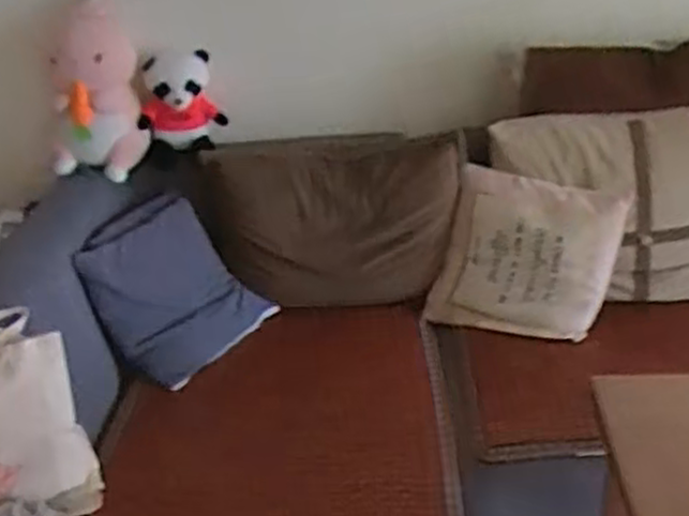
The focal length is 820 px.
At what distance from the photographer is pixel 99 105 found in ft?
6.459

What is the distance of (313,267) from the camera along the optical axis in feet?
6.489

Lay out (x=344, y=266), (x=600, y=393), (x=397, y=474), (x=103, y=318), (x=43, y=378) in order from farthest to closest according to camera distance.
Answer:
(x=344, y=266)
(x=103, y=318)
(x=397, y=474)
(x=43, y=378)
(x=600, y=393)

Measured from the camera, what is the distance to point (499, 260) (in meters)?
1.869

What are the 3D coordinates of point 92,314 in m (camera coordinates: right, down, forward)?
(-0.548, 0.122, 1.756)

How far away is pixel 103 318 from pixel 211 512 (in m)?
0.531

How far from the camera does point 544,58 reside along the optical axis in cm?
183.9

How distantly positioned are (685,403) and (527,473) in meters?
0.414

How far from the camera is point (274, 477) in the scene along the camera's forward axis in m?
1.534

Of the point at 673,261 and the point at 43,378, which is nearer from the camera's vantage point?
the point at 43,378

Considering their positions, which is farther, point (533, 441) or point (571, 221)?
point (571, 221)

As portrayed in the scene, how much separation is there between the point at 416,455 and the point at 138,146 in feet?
3.310

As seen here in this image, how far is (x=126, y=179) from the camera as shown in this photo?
1965mm

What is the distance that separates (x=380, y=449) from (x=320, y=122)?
1.173 meters

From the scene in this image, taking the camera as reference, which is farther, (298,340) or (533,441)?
(298,340)

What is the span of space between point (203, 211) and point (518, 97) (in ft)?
2.691

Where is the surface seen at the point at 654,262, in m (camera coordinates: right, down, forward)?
(0.706, 0.011, 1.882)

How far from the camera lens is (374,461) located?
1.547 m

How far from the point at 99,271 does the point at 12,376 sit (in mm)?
433

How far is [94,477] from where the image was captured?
144.1 centimetres

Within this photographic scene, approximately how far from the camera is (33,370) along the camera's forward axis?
54.08 inches

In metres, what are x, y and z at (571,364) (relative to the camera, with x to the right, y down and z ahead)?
(0.505, 0.237, 1.831)

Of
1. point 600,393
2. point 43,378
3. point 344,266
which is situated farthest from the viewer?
point 344,266
